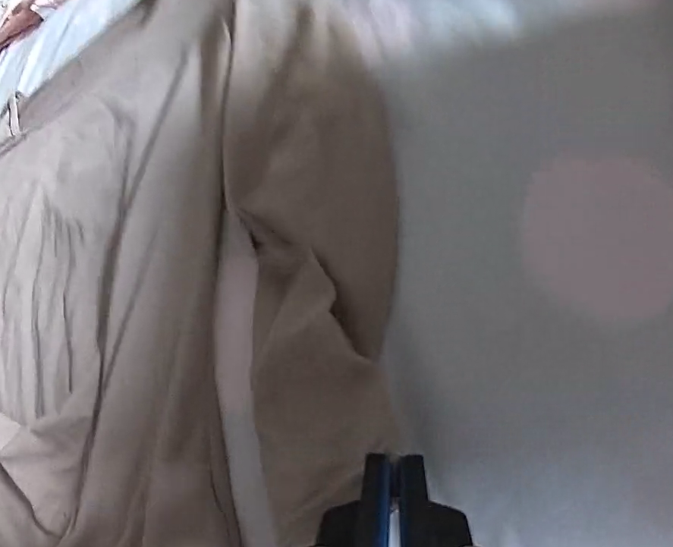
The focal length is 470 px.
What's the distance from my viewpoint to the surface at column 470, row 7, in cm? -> 22.7 cm from the camera.
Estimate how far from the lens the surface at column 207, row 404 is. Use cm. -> 19.3 cm.
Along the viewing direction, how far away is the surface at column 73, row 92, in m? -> About 0.371 m.
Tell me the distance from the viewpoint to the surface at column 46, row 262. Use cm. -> Roughly 28.5 cm from the viewpoint.
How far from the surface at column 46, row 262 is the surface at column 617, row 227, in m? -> The distance is about 0.338 m.
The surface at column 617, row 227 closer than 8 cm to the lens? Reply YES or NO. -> NO
